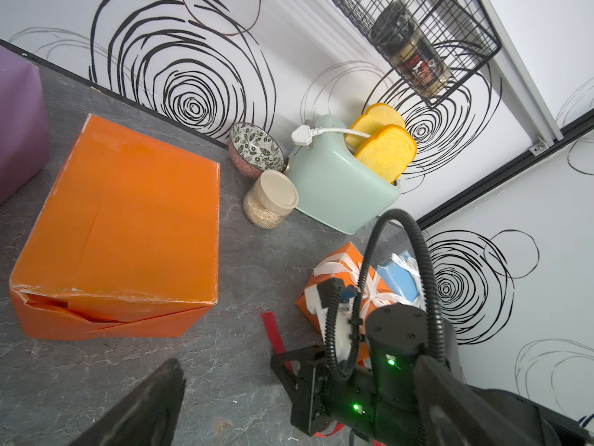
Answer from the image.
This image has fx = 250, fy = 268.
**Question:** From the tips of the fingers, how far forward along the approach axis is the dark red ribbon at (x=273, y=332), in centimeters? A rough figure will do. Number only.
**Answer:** 20

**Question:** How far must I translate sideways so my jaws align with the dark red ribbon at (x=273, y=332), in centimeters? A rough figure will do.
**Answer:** left by 4

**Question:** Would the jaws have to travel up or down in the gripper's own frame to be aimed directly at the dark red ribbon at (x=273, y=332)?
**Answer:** down

